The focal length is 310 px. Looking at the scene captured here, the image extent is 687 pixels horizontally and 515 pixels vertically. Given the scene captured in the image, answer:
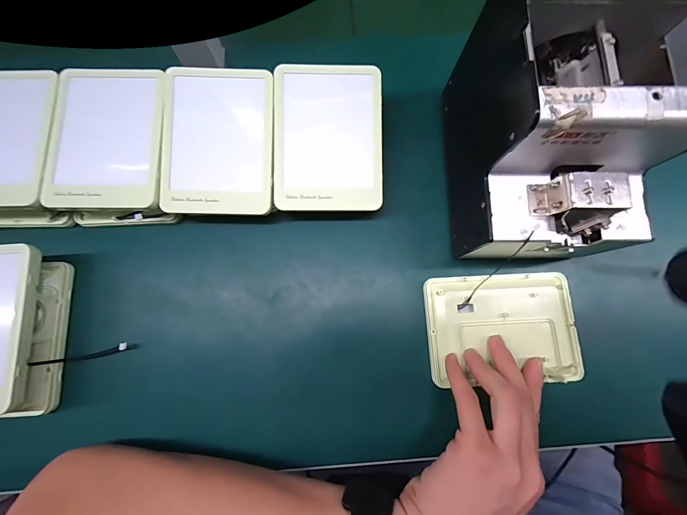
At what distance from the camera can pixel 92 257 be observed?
0.305 meters

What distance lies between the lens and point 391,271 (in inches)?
12.02

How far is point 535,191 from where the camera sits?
23.7cm

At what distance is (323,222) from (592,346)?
0.950 feet

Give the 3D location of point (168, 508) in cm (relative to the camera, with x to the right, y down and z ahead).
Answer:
(-11.6, 16.7, 20.5)

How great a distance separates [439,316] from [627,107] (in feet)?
0.637

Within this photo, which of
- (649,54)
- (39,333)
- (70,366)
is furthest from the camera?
(70,366)

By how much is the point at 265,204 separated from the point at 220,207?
41 millimetres

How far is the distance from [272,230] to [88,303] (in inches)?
7.29

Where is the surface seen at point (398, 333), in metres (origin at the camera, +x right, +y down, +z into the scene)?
(0.053, 0.073, 0.299)

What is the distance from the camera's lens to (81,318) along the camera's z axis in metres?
0.290

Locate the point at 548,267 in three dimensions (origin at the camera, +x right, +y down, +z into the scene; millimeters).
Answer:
(206, 10, 312)

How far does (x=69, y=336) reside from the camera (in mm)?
286

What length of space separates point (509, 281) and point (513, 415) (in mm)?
122

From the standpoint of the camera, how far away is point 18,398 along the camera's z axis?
243mm

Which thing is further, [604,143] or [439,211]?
[439,211]

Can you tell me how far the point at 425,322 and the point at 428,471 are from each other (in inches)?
4.70

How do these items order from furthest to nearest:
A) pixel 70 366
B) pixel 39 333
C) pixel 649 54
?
pixel 70 366, pixel 39 333, pixel 649 54

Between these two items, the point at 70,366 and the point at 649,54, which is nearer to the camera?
the point at 649,54

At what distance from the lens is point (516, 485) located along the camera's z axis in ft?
0.668

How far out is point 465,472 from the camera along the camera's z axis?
0.672 ft

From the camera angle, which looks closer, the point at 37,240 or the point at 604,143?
the point at 604,143

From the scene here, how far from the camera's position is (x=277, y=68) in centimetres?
28.5
